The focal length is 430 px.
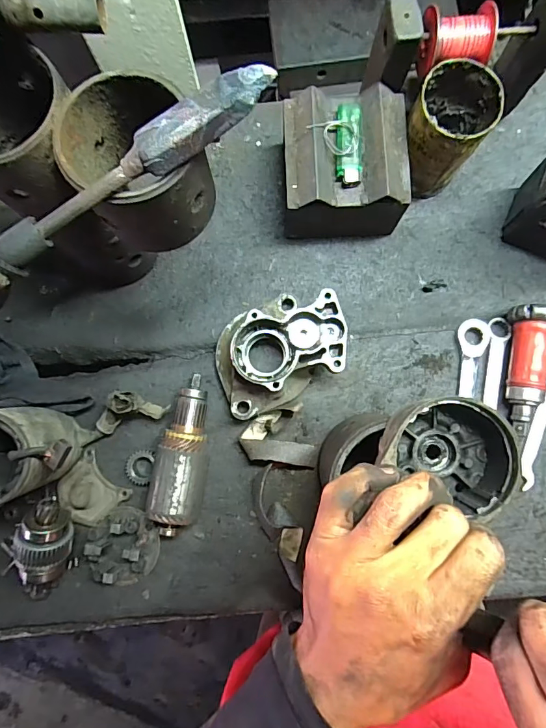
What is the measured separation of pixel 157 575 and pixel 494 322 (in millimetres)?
457

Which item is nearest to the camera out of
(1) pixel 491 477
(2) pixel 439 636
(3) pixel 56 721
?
(2) pixel 439 636

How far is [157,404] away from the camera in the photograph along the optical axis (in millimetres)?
471

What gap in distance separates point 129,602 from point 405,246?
0.499 m

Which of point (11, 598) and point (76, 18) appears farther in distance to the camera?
point (11, 598)

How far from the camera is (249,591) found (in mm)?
453

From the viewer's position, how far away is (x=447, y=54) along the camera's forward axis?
0.384 metres

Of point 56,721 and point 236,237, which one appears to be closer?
point 236,237

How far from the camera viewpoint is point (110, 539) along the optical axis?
458mm

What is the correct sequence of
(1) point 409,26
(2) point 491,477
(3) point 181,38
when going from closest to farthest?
(2) point 491,477 → (1) point 409,26 → (3) point 181,38

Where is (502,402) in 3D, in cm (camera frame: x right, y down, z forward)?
(24.5, 4.1, 45.6)

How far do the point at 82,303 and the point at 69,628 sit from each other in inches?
14.40

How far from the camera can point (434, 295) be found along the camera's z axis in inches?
18.62

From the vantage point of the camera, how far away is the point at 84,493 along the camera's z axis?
0.456 metres

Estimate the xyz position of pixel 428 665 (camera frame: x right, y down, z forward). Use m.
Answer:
(0.074, 0.144, 0.204)

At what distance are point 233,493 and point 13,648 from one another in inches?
49.03

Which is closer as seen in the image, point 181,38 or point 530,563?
point 530,563

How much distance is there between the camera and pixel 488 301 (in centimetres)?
47.3

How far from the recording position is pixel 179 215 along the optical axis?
0.946 feet

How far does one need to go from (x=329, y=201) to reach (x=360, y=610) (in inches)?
13.40

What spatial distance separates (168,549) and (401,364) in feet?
1.058

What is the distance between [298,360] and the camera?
1.364ft

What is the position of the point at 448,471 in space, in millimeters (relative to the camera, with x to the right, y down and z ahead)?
(135, 83, 329)
